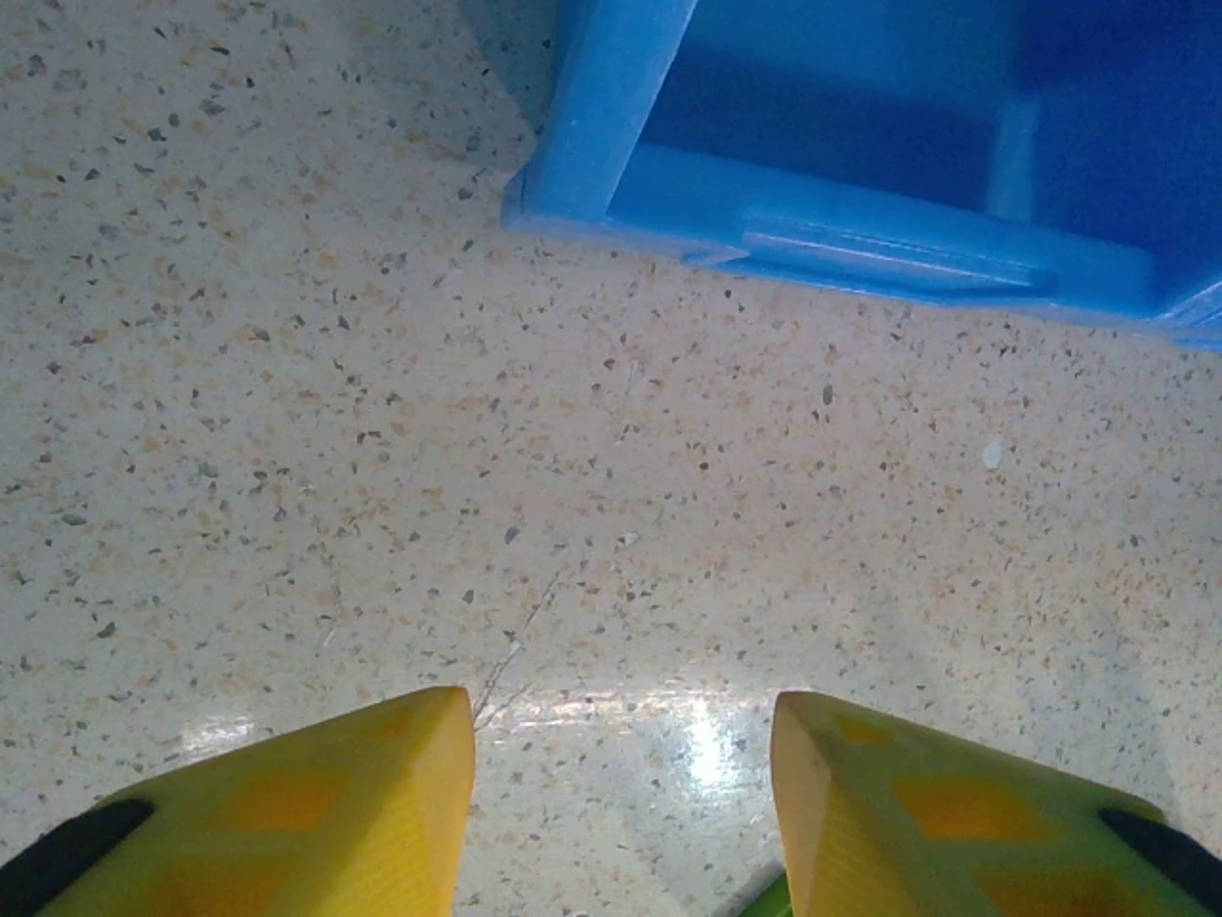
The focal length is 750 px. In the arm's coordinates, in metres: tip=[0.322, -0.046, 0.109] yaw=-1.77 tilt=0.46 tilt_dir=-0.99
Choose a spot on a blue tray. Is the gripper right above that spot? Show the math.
Blue tray: pixel (1016, 153)
Going straight down, the gripper lands at: (492, 537)
Gap right in the image ≈ 0.141 m
Gap up in the image ≈ 0.099 m
Image right, in the arm's axes = (cos(yaw), sin(yaw)) = (cos(-1.77), sin(-1.77)) = (-0.198, -0.980)
Image up, in the arm's axes = (-sin(yaw), cos(yaw)) = (0.980, -0.198)
Move = gap right × image right + gap up × image up = 0.141 × (-0.198, -0.980) + 0.099 × (0.980, -0.198) = (0.069, -0.158) m
New position = tip + move = (0.322, -0.046) + (0.069, -0.158) = (0.391, -0.204) m
Length of the move = √(0.069² + (-0.158)²) = 0.172 m
Lined up (within 0.02 m)? 0.172 ≥ 0.02, so no
